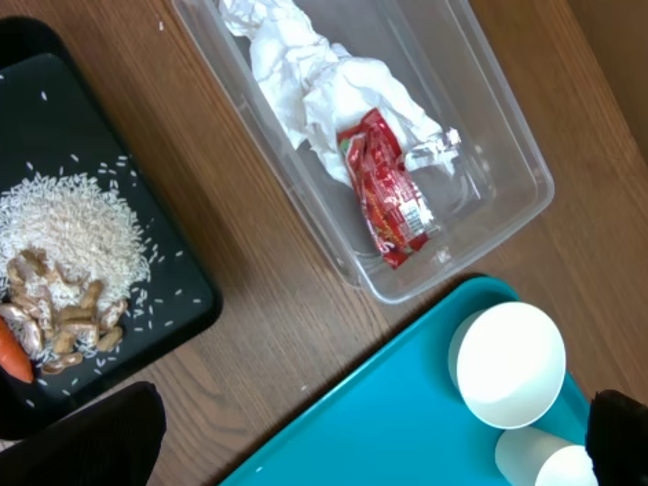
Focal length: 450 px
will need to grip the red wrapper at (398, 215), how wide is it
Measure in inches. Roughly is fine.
Approximately 2 inches.
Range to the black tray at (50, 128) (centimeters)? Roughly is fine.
Somewhere near 36 centimeters.
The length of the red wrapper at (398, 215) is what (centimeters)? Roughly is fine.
I make the red wrapper at (398, 215) about 13 centimeters.
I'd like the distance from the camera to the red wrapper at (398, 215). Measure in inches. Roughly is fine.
The depth is 16 inches.
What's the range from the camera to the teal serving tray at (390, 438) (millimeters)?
Close to 439 millimeters.
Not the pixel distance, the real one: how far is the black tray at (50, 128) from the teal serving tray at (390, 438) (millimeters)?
Roughly 405 millimeters.
